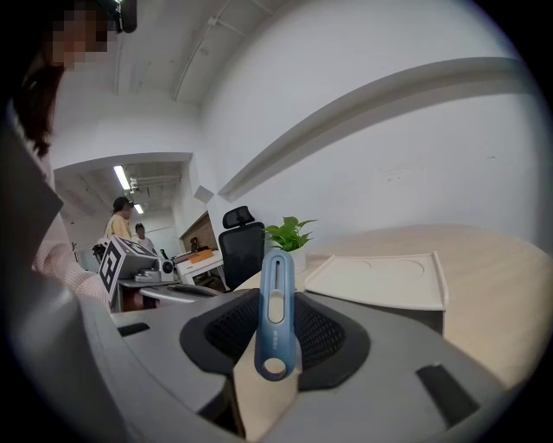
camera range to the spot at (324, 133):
0.729 meters
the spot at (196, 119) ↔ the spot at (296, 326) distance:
2.500 meters
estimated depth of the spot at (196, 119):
1.482 meters
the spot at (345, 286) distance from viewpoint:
0.212 meters
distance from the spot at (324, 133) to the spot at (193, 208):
2.881 meters
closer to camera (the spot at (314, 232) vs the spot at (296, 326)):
The spot at (296, 326)
